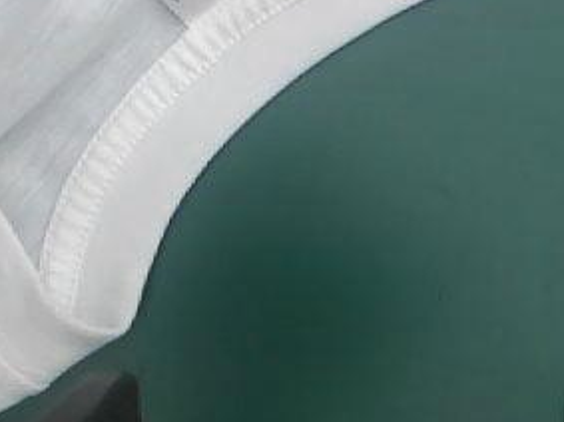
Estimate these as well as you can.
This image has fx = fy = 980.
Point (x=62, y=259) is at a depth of 24 cm.
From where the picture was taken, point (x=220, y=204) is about 25 cm away.
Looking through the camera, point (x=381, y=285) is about 25 cm away.
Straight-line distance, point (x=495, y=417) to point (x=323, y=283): 6 cm.
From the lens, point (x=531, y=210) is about 25 cm away.
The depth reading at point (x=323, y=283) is 25 cm.
